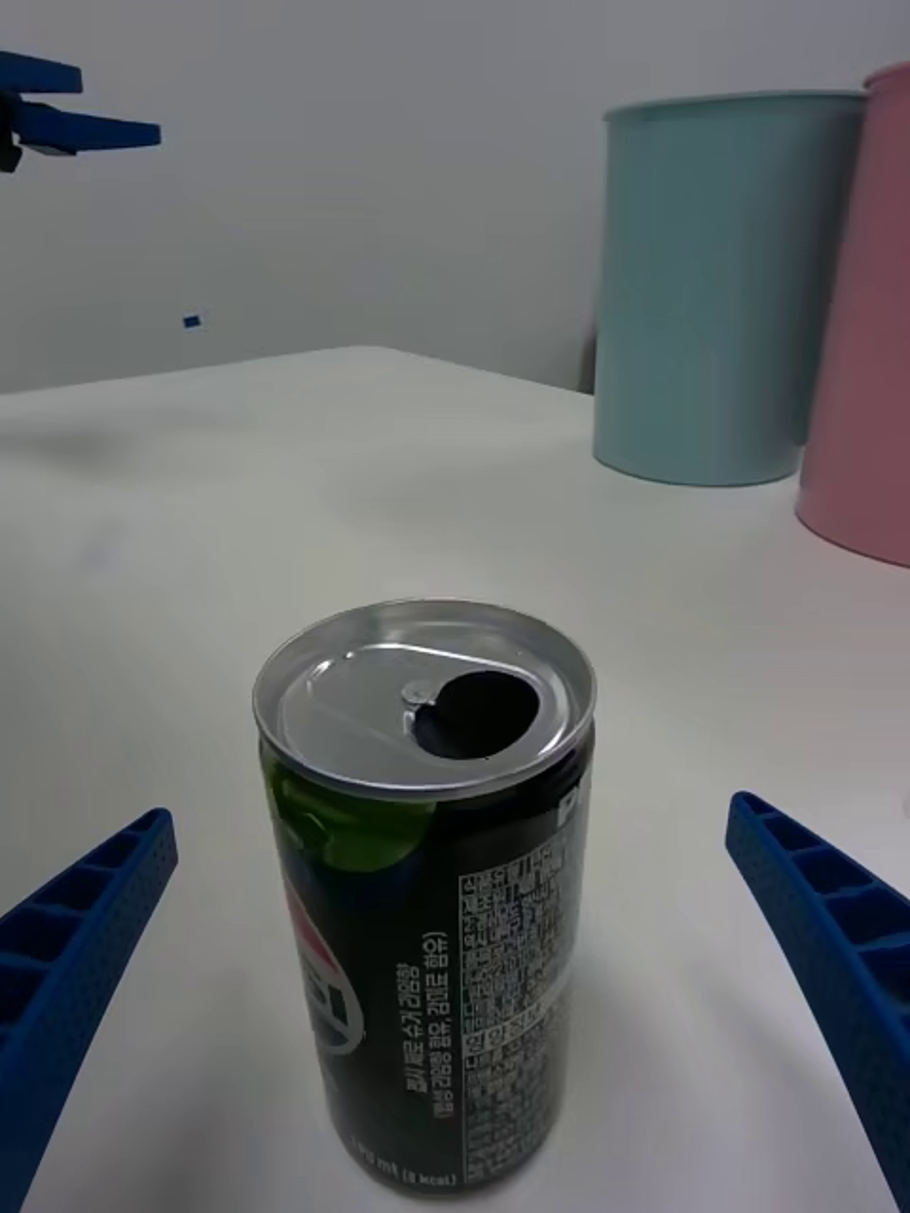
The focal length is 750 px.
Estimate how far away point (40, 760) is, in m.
0.260
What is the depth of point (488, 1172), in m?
0.138
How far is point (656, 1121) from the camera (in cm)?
15.2
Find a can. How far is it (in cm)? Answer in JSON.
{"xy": [427, 891], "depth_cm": 10.0}
